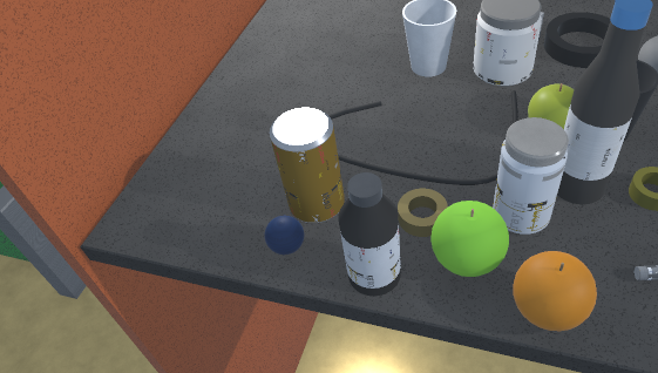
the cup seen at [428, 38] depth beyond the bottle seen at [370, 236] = 24.9 cm
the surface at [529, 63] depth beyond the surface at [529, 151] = 23.1 cm
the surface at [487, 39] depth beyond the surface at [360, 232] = 22.7 cm
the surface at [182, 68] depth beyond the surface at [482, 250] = 28.9 cm
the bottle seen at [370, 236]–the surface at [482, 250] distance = 11.3 cm
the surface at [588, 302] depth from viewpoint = 48.0 cm
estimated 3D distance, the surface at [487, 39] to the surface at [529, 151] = 26.5 cm
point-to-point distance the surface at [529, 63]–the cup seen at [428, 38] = 14.2 cm
